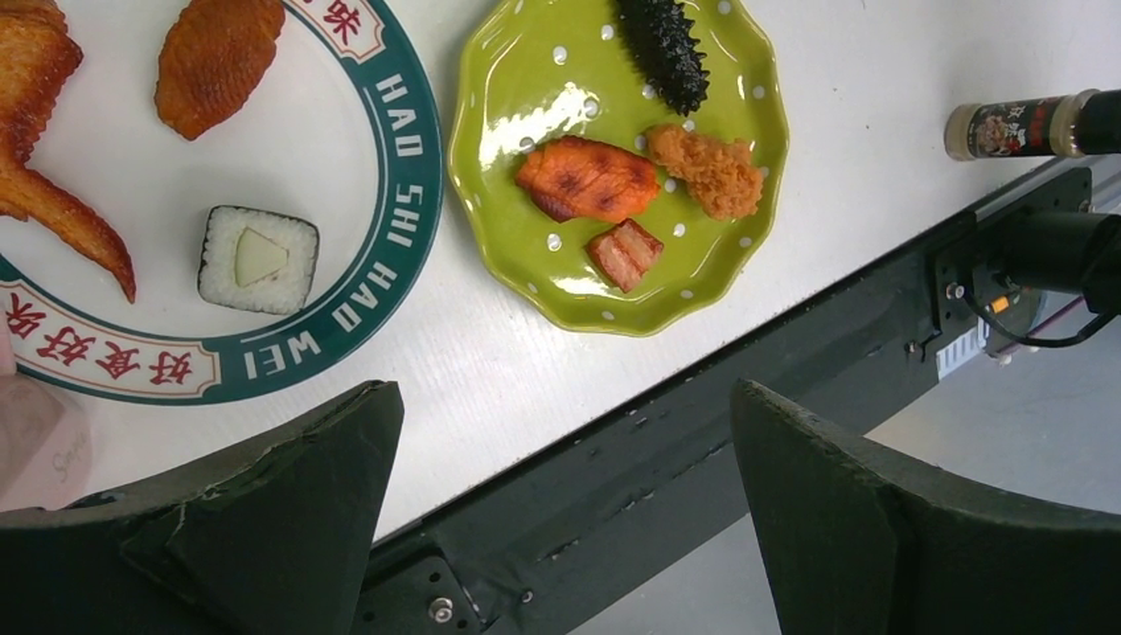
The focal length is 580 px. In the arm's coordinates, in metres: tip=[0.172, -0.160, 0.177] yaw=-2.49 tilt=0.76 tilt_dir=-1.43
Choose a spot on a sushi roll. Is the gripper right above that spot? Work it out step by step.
Sushi roll: at (262, 244)
Where the gripper would land: (433, 293)
Offset right in the picture: about -0.074 m
Offset up in the picture: about 0.030 m
Picture right, in the arm's axes = (cos(yaw), sin(yaw)) = (cos(-2.49), sin(-2.49)) = (-0.795, -0.606)
Picture up, in the arm's axes = (-sin(yaw), cos(yaw)) = (0.606, -0.795)
Move = offset right * picture right + offset up * picture up = -0.074 * (-0.795, -0.606) + 0.030 * (0.606, -0.795) = (0.077, 0.021) m
New position = tip + move = (0.172, -0.160) + (0.077, 0.021) = (0.249, -0.139) m
Length of the move = sqrt(0.077^2 + 0.021^2) = 0.080 m
Lined up (within 0.02 m)? 0.080 >= 0.02, so no
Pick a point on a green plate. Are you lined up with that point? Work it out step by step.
Green plate: at (554, 85)
Where the gripper would land: (433, 293)
Offset right in the picture: about 0.062 m
Offset up in the picture: about 0.101 m
Picture right, in the arm's axes = (cos(yaw), sin(yaw)) = (cos(-2.49), sin(-2.49)) = (-0.795, -0.606)
Picture up, in the arm's axes = (-sin(yaw), cos(yaw)) = (0.606, -0.795)
Move = offset right * picture right + offset up * picture up = 0.062 * (-0.795, -0.606) + 0.101 * (0.606, -0.795) = (0.012, -0.118) m
New position = tip + move = (0.172, -0.160) + (0.012, -0.118) = (0.184, -0.278) m
Length of the move = sqrt(0.012^2 + (-0.118)^2) = 0.119 m
Lined up (within 0.02 m)? 0.119 >= 0.02, so no
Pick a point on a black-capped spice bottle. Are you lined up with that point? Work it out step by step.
Black-capped spice bottle: at (1052, 126)
Where the gripper would land: (433, 293)
Offset right in the picture: about 0.373 m
Offset up in the picture: about 0.090 m
Picture right, in the arm's axes = (cos(yaw), sin(yaw)) = (cos(-2.49), sin(-2.49)) = (-0.795, -0.606)
Picture up, in the arm's axes = (-sin(yaw), cos(yaw)) = (0.606, -0.795)
Move = offset right * picture right + offset up * picture up = 0.373 * (-0.795, -0.606) + 0.090 * (0.606, -0.795) = (-0.242, -0.298) m
New position = tip + move = (0.172, -0.160) + (-0.242, -0.298) = (-0.070, -0.458) m
Length of the move = sqrt((-0.242)^2 + (-0.298)^2) = 0.384 m
Lined up (within 0.02 m)? 0.384 >= 0.02, so no
